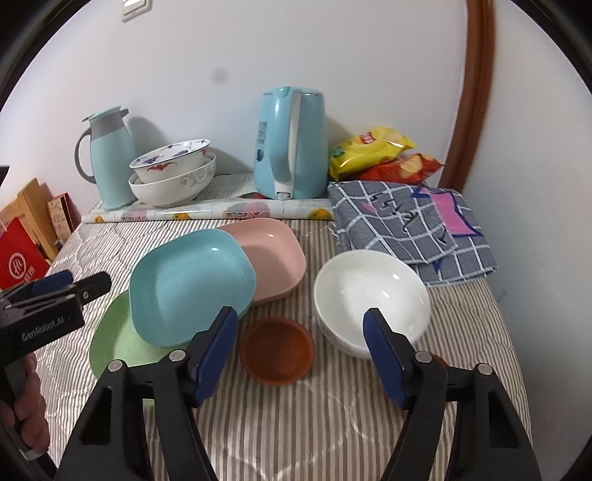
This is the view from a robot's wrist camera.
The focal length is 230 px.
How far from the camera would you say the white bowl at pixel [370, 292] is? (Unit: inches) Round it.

About 10 inches

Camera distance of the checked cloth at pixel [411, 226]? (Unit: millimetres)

About 328 millimetres

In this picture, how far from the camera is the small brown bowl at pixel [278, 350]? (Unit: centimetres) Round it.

About 22 centimetres

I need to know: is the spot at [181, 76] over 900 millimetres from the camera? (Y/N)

N

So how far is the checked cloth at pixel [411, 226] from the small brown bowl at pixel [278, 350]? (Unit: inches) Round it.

About 10 inches

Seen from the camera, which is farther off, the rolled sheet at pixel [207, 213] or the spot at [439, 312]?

The rolled sheet at pixel [207, 213]

